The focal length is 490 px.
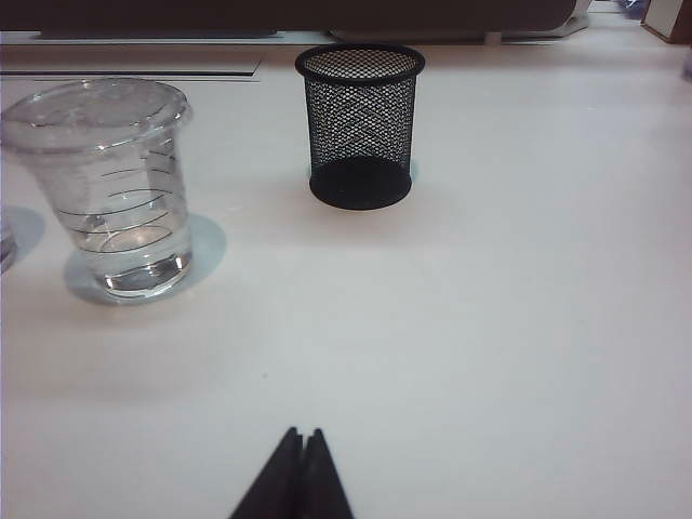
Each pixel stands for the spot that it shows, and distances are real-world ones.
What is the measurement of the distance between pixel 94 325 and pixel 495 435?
22.4cm

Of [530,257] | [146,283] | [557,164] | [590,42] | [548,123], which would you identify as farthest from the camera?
[590,42]

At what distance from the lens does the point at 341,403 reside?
0.24 m

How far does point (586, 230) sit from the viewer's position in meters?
0.35

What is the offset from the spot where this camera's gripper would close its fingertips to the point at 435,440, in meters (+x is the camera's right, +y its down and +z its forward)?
(0.047, 0.046, 0.129)

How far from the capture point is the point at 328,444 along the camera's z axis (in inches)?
8.82

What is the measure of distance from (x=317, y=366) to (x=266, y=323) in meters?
0.04

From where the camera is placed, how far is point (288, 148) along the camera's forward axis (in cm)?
46.2

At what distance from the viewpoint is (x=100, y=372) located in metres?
0.26

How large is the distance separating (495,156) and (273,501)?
0.42 metres

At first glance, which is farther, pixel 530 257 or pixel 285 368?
pixel 530 257

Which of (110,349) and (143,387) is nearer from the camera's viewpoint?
(143,387)

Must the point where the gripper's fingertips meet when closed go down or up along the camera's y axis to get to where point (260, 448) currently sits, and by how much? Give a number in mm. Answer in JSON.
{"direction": "down", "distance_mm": 49}

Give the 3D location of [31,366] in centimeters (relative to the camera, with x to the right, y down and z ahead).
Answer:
(-16.9, 5.7, 26.0)

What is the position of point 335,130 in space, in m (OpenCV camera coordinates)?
(-0.012, -0.090, 0.345)

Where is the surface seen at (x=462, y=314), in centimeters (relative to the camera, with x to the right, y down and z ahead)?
(6.5, 3.3, 28.9)

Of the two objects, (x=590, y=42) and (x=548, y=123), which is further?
(x=590, y=42)

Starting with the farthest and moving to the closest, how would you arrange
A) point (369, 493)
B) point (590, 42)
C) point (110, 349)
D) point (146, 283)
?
point (590, 42), point (146, 283), point (110, 349), point (369, 493)

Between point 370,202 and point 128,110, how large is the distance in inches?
7.15

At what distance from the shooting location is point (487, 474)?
213 millimetres

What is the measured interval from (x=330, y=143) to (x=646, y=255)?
22.9 cm

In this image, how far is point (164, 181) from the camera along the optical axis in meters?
0.27

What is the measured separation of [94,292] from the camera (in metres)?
0.30

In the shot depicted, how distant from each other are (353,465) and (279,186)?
25.0cm

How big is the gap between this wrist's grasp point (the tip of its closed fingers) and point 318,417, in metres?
0.14

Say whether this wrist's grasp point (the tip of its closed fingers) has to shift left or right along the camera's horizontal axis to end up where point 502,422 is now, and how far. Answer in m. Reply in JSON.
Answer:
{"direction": "right", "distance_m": 0.080}

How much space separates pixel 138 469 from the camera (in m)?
0.21
